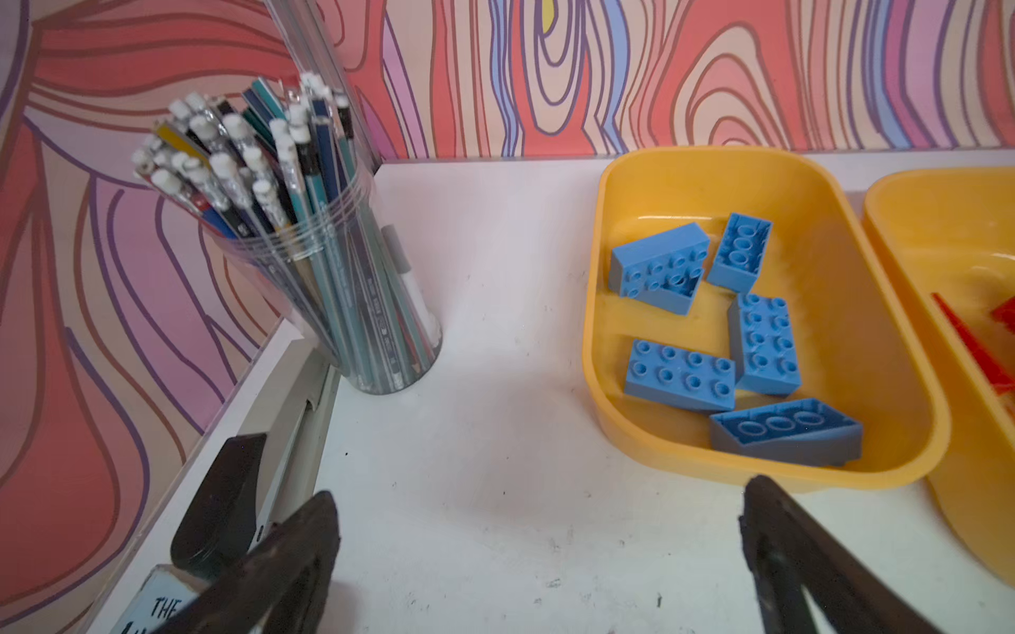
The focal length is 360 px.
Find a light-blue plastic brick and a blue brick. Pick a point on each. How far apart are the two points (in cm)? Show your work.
Light-blue plastic brick: pixel (685, 379), depth: about 22.6 cm
Blue brick: pixel (763, 346), depth: about 23.3 cm
Offset across the image: about 5.8 cm
Depth offset = 23.3 - 22.6 = 0.7 cm
Distance = sqrt(offset across the image^2 + depth offset^2) = sqrt(5.8^2 + 0.7^2) = 5.8 cm
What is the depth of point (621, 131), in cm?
43.2
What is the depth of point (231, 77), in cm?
33.8
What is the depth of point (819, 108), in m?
0.38
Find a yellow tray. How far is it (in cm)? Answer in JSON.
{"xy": [865, 366], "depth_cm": 19.7}
